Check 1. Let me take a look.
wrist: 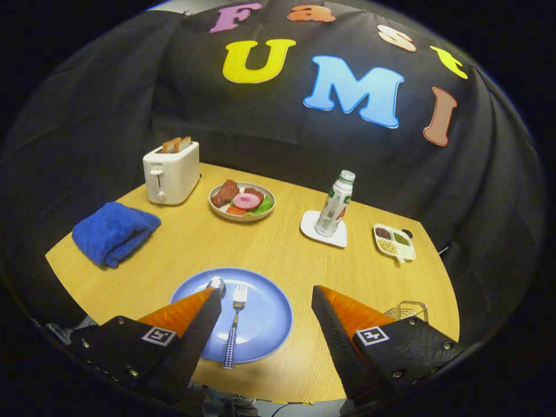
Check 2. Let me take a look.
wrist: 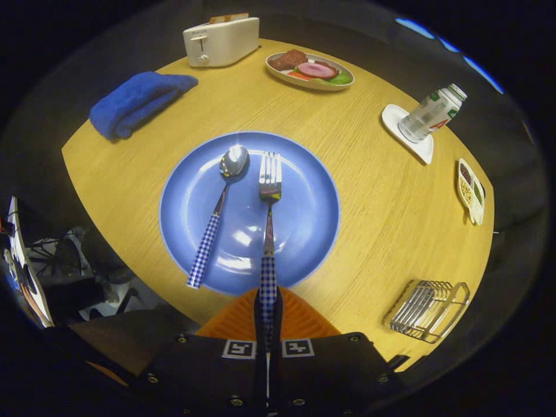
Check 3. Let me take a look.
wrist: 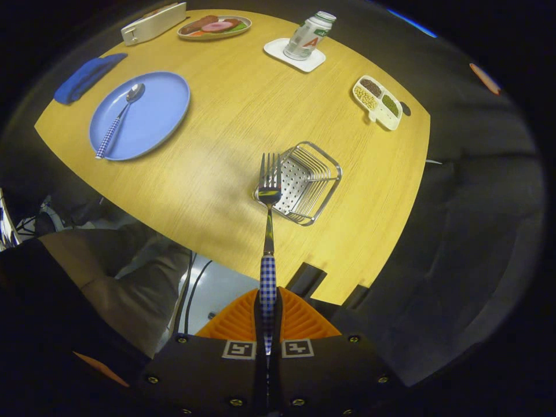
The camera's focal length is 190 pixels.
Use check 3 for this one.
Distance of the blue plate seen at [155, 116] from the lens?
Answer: 24.0 centimetres
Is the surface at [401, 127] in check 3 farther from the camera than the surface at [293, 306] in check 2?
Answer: yes
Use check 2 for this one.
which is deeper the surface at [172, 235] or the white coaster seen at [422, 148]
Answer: the white coaster seen at [422, 148]
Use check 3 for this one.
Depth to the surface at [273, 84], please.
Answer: 29.7 centimetres
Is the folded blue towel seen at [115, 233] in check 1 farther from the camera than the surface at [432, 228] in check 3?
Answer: no
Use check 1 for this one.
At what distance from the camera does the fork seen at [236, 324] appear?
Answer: 23.9 centimetres
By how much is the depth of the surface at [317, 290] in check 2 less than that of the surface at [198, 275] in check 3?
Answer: 88.2 centimetres
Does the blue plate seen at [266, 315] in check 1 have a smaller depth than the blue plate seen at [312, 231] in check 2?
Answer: no
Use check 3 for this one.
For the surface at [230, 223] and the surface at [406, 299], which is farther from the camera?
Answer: the surface at [406, 299]
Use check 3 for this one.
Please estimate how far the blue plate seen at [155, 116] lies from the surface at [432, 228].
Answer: 72.9 centimetres
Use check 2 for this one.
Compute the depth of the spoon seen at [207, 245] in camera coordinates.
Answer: 17.3 centimetres
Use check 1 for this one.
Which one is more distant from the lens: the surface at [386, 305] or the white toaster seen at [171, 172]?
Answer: the white toaster seen at [171, 172]
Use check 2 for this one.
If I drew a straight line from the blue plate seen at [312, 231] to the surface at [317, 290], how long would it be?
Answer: 8.3 centimetres
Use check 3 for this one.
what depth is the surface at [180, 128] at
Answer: 26.6 centimetres
